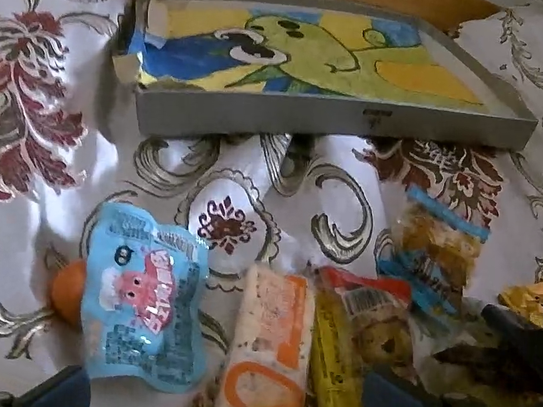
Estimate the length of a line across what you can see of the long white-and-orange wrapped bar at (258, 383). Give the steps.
Actual size ≈ 3.6 cm
Endpoints: (222, 375), (306, 395)
Apparent size = √((306 − 222)² + (395 − 375)²) = 86 px
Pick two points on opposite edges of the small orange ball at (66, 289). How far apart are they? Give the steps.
Actual size ≈ 2.8 cm
Endpoints: (62, 319), (70, 261)
Apparent size = √((70 − 62)² + (319 − 261)²) = 59 px
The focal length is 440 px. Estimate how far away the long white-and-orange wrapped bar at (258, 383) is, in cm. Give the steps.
Depth = focal length × actual size / apparent size = 440 × 3.6 / 86 = 18.4 cm
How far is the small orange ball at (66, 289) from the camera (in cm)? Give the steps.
Depth = focal length × actual size / apparent size = 440 × 2.8 / 59 = 20.9 cm
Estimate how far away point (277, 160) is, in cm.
29.0
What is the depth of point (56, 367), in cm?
18.2
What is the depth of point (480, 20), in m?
0.405
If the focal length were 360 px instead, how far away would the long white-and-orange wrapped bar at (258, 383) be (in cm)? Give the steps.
Depth = focal length × actual size / apparent size = 360 × 3.6 / 86 = 15.1 cm
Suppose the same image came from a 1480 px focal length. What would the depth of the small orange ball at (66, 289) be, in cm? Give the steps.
Depth = focal length × actual size / apparent size = 1480 × 2.8 / 59 = 70.2 cm
